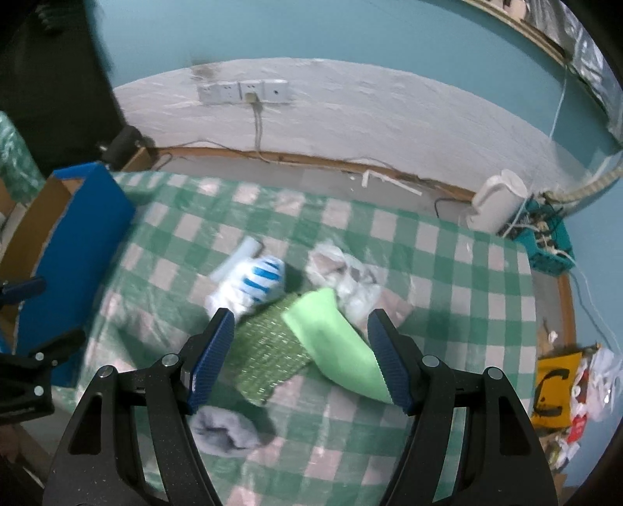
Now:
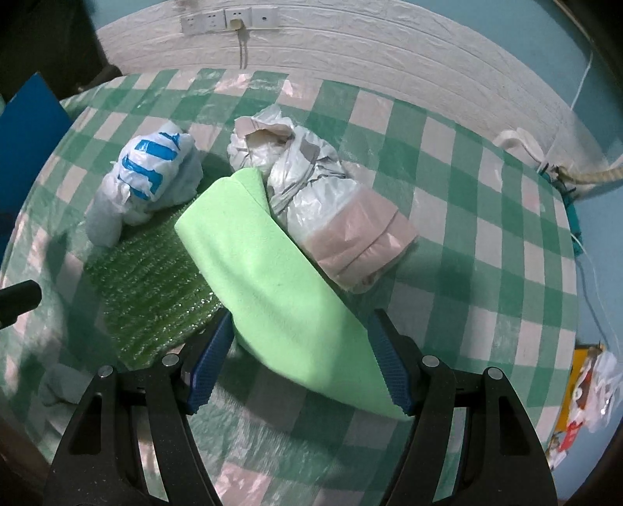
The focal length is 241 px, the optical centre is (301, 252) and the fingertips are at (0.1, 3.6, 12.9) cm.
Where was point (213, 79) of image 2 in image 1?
[272, 197]
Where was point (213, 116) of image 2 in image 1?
[280, 232]
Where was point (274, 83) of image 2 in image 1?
[319, 205]
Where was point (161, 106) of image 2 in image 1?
[233, 217]
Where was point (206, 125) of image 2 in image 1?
[276, 240]
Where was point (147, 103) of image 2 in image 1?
[219, 212]
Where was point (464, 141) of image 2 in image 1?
[445, 233]
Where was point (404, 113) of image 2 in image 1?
[404, 222]
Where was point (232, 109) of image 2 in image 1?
[293, 227]
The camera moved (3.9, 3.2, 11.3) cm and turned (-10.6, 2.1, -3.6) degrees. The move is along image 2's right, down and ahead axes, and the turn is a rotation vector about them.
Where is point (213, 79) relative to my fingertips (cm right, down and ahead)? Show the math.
Match in image 1: (272, 197)
Lens distortion: too large to triangulate
Depth: about 16.6 cm
Right of the camera: about -7.9 cm
Down from the camera: about -15.6 cm
From the fingertips = (right, down, depth) - fingertips = (-7.9, -15.6, 16.6) - (0.1, 3.6, 12.9) = (-8.0, -19.2, 3.7) cm
Is that point where the fingertips would close? no
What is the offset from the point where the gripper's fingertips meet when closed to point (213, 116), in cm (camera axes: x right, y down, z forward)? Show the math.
Match in image 1: (280, 232)
Lens distortion: too large to triangulate
Depth: about 16.3 cm
Right of the camera: about -7.0 cm
Down from the camera: about -11.0 cm
From the fingertips = (right, down, depth) - fingertips = (-7.0, -11.0, 16.3) - (0.1, 3.6, 12.9) = (-7.1, -14.6, 3.4) cm
Is that point where the fingertips would close? no
